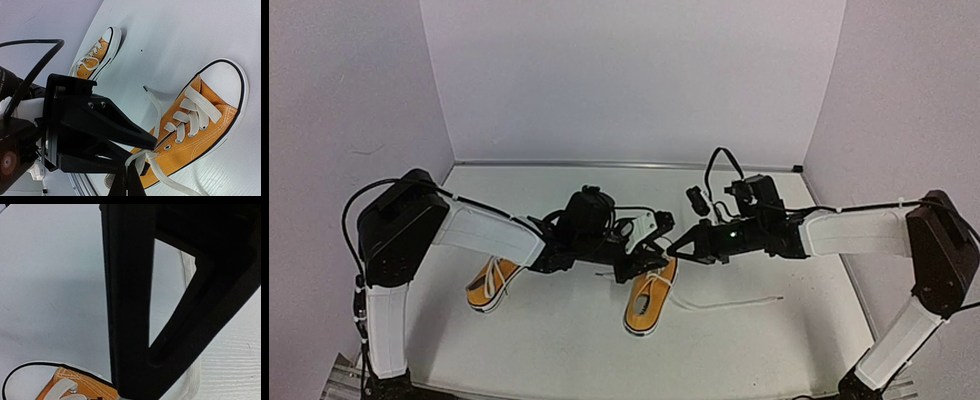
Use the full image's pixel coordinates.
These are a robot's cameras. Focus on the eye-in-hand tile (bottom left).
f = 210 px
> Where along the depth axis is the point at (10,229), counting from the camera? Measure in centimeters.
Depth: 41.2 cm.
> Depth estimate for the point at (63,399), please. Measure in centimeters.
14.8 cm.
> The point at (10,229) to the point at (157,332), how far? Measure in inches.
It comes to 15.7 in.
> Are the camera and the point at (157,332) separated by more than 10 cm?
Yes.
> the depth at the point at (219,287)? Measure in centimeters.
Somewhere near 6.8 cm.
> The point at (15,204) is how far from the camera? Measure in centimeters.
About 49.9 cm.
